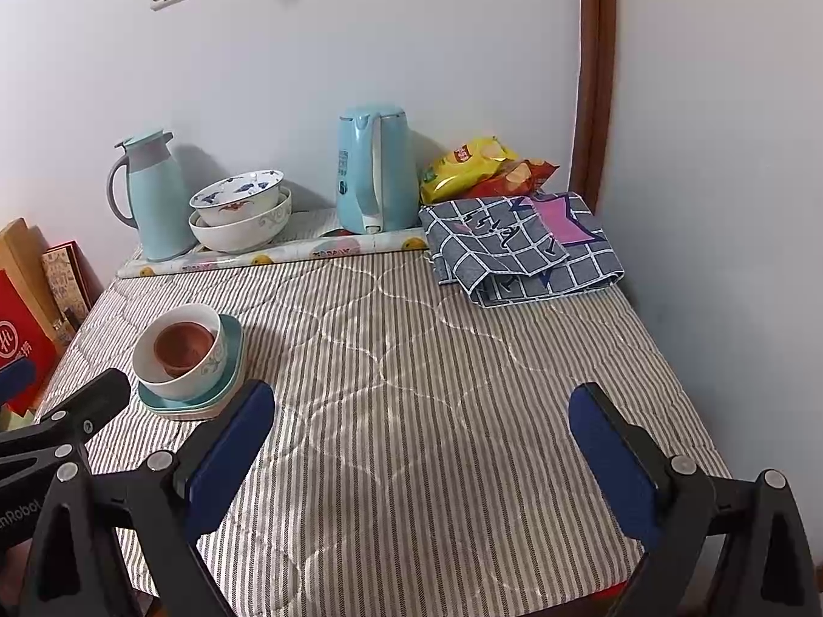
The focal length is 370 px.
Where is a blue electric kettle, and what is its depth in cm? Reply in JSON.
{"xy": [375, 161], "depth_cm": 53.9}
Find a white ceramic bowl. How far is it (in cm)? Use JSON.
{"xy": [193, 383], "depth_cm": 31.3}
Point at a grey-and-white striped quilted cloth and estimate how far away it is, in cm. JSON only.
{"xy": [419, 484], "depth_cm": 29.9}
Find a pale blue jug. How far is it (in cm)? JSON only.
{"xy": [153, 175], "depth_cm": 52.2}
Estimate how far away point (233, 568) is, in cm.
22.0
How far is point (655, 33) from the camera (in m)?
0.416
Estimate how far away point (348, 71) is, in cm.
59.6
